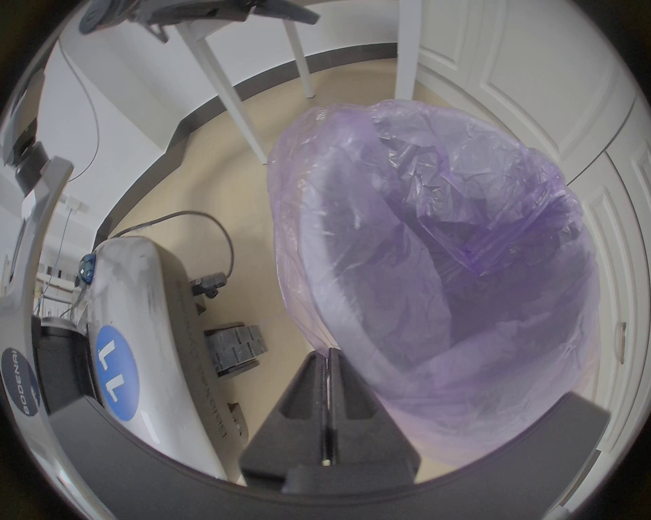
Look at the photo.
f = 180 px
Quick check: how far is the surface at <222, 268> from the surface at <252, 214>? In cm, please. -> Approx. 14.6 cm.
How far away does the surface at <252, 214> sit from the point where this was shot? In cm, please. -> Approx. 39.7 cm.
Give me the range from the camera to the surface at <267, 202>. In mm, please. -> Approx. 399 mm.
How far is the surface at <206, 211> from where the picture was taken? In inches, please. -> Approx. 17.3 in.
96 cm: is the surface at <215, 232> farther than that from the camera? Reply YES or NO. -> NO.
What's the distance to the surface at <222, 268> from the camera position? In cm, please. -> Approx. 37.5 cm.
